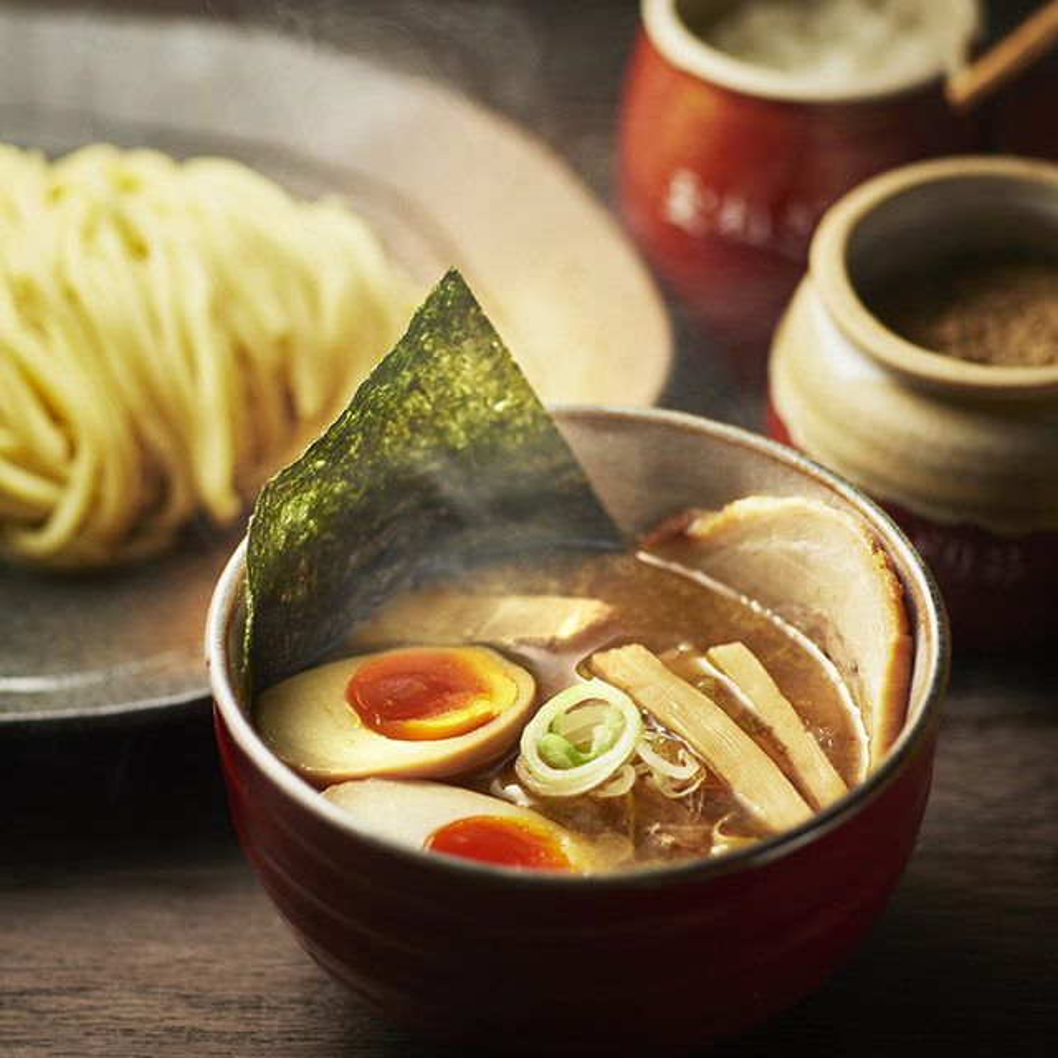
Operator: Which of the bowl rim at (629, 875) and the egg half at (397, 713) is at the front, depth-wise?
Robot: the bowl rim
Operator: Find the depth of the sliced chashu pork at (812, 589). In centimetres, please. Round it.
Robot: 43 centimetres
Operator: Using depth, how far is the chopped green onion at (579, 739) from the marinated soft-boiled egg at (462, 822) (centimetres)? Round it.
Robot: 4 centimetres
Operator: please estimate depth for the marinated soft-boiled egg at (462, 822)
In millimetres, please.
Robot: 380 millimetres
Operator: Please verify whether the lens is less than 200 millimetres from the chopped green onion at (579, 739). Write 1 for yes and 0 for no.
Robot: 0
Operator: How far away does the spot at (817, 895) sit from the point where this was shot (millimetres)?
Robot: 357 millimetres
